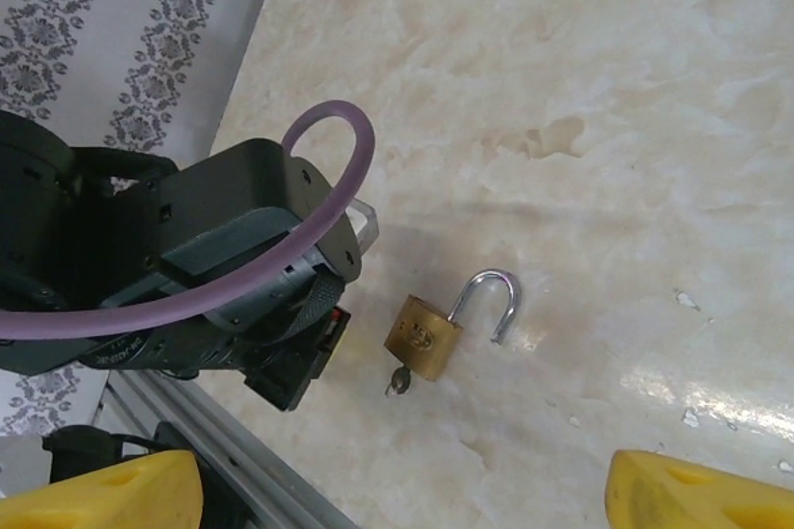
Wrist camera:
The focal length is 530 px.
in the photo, which way should the gripper shift sideways to get in line with the brass padlock near (424,336)?
Right
What camera-frame translation would place the brass padlock near (424,336) exactly where the small silvery key near (397,381) is (left/right, up/down, forward/back)? Give it in cm.
Left: 1.7 centimeters, then down: 3.2 centimeters, then forward: 2.0 centimeters
